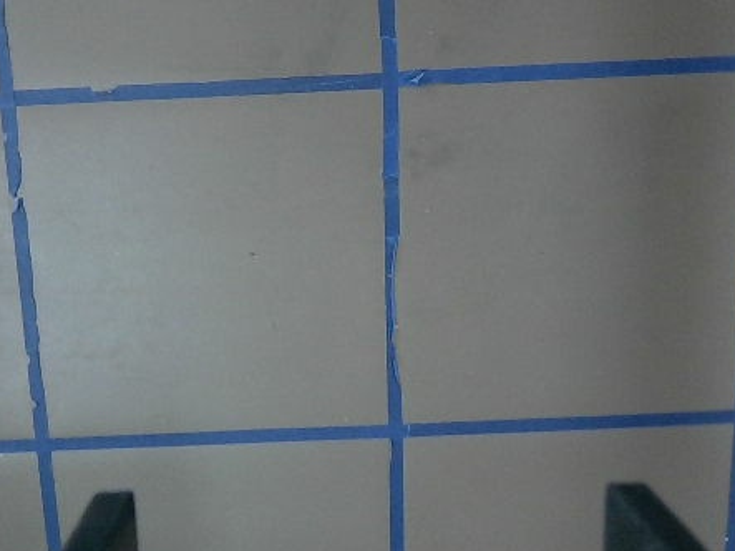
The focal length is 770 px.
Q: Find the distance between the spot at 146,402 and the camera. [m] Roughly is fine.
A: 0.52 m, roughly.
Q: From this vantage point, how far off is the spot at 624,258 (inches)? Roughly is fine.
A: About 21 in from the camera.
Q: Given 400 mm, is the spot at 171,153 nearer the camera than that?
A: No.
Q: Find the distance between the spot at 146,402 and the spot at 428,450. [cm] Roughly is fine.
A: Just about 20 cm.
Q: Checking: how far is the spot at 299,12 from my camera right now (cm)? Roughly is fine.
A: Somewhere near 47 cm.
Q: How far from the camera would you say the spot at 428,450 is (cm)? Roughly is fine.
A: I'd say 54 cm.
